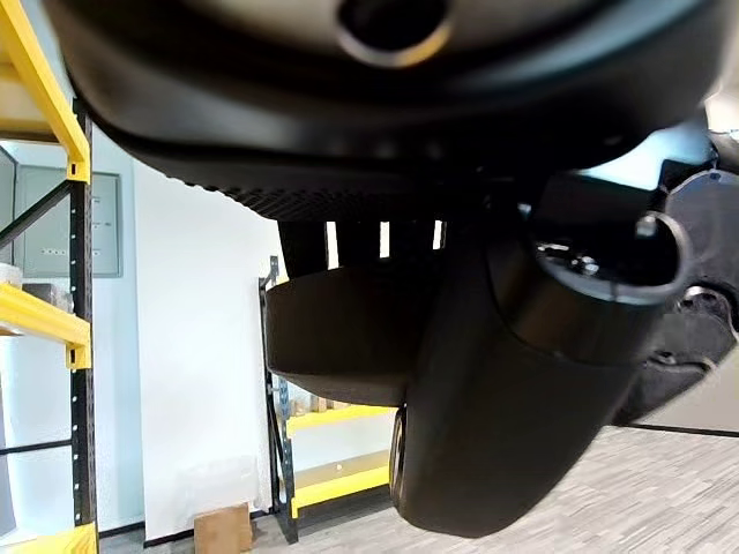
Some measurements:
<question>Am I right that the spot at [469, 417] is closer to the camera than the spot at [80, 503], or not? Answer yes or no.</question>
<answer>Yes</answer>
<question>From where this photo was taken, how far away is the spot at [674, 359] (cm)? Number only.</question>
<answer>9.9</answer>
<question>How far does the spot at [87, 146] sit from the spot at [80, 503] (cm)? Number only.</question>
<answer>77.4</answer>
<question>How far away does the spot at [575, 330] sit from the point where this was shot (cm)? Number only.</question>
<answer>6.4</answer>
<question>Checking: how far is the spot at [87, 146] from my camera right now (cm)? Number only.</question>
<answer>77.2</answer>
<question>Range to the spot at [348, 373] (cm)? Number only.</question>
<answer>10.1</answer>
